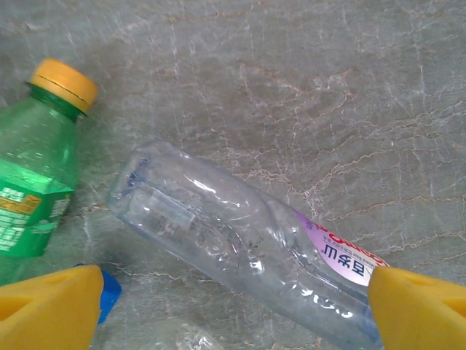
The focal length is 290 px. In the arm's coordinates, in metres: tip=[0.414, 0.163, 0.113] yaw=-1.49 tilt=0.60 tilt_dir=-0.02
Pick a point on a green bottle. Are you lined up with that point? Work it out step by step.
Green bottle: at (38, 130)
Where the gripper would land if lowered straight down: (229, 256)
Gap right in the image ~ -0.094 m
Gap up in the image ~ 0.061 m
Image right, in the arm's axes = (cos(yaw), sin(yaw)) = (cos(-1.49), sin(-1.49)) = (0.081, -0.997)
Image up, in the arm's axes = (-sin(yaw), cos(yaw)) = (0.997, 0.081)
Move = gap right * image right + gap up * image up = -0.094 * (0.081, -0.997) + 0.061 * (0.997, 0.081) = (0.053, 0.099) m
Target = tip + move = (0.414, 0.163) + (0.053, 0.099) = (0.467, 0.262) m
Length of the move = sqrt(0.053**2 + 0.099**2) = 0.112 m
Lined up (within 0.02 m)? 0.112 >= 0.02, so no
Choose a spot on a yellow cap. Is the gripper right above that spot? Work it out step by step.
Yellow cap: at (54, 76)
Where the gripper would land if lowered straight down: (229, 256)
Gap right in the image ~ -0.091 m
Gap up in the image ~ 0.091 m
Image right, in the arm's axes = (cos(yaw), sin(yaw)) = (cos(-1.49), sin(-1.49)) = (0.081, -0.997)
Image up, in the arm's axes = (-sin(yaw), cos(yaw)) = (0.997, 0.081)
Move = gap right * image right + gap up * image up = -0.091 * (0.081, -0.997) + 0.091 * (0.997, 0.081) = (0.083, 0.098) m
Target = tip + move = (0.414, 0.163) + (0.083, 0.098) = (0.497, 0.261) m
Length of the move = sqrt(0.083**2 + 0.098**2) = 0.128 m
Lined up (within 0.02 m)? 0.128 >= 0.02, so no
